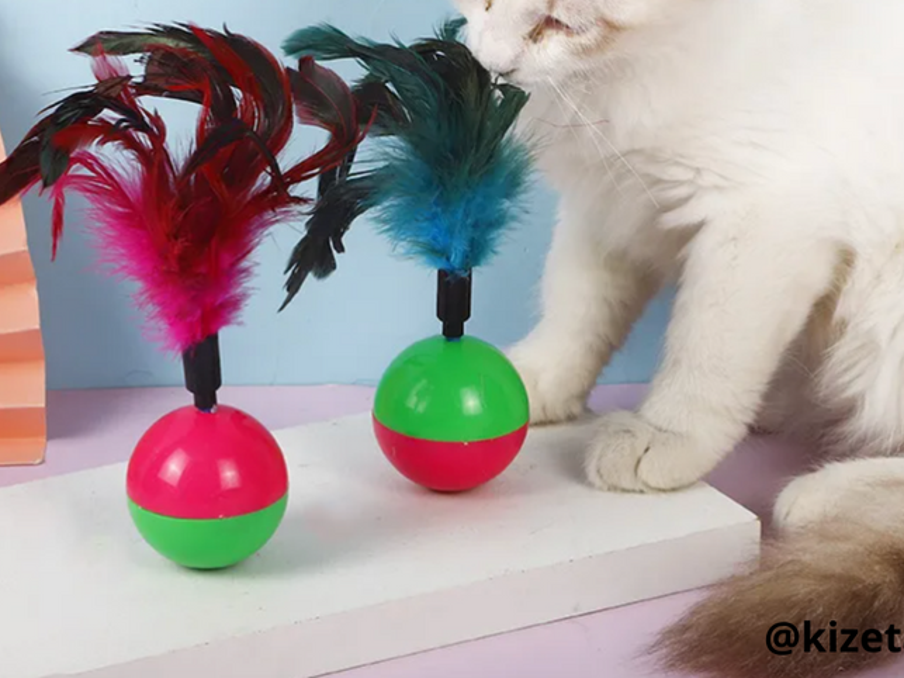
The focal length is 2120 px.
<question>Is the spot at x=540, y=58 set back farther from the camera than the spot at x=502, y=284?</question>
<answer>no</answer>
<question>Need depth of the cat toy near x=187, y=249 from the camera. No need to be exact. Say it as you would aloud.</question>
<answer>fifty-six centimetres</answer>
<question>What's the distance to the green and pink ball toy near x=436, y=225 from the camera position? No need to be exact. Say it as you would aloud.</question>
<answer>sixty-one centimetres</answer>
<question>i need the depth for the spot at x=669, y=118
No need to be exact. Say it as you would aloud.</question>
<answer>sixty-five centimetres</answer>
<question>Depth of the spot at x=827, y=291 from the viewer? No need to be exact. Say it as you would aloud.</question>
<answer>sixty-seven centimetres</answer>
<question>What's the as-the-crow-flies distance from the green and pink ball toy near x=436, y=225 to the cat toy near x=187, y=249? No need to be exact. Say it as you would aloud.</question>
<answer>eight centimetres</answer>
